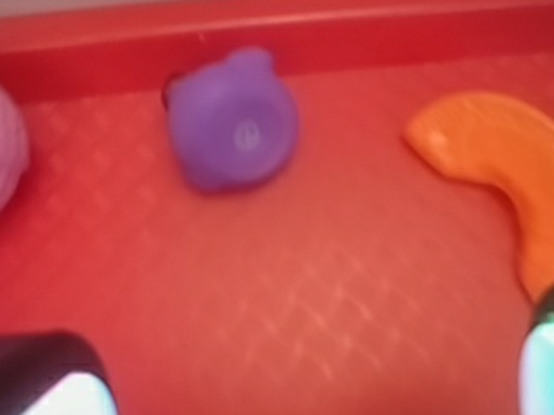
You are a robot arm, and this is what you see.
real distance the spot at <381, 149> to the purple toy seen at <232, 123>: 4.2 cm
viewer distance to the purple toy seen at <232, 123>: 13.4 cm
distance the spot at <196, 63> to the spot at <173, 381>: 8.0 cm
the spot at <73, 237> range from camera: 14.3 cm
point-to-point distance the spot at <103, 187>–the spot at <73, 237>: 1.4 cm
